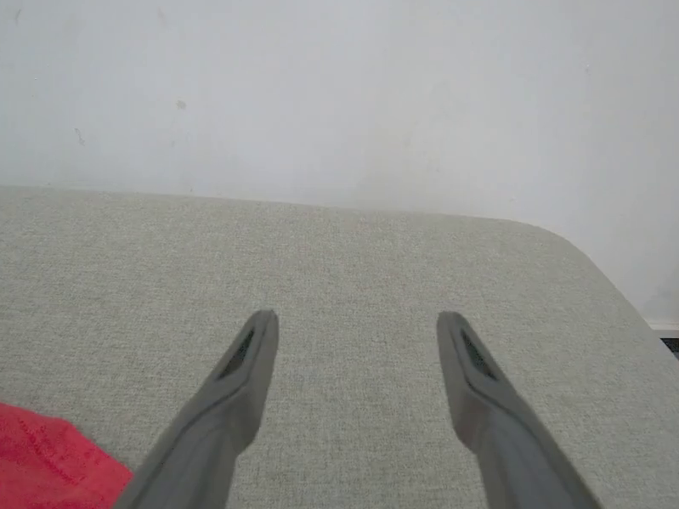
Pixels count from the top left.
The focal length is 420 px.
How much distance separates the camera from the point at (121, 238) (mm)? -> 334
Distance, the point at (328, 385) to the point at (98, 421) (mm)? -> 115
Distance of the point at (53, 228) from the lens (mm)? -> 338
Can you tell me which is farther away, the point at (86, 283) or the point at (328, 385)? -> point at (86, 283)
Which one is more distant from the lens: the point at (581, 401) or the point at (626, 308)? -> point at (626, 308)
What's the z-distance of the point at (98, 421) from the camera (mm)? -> 198
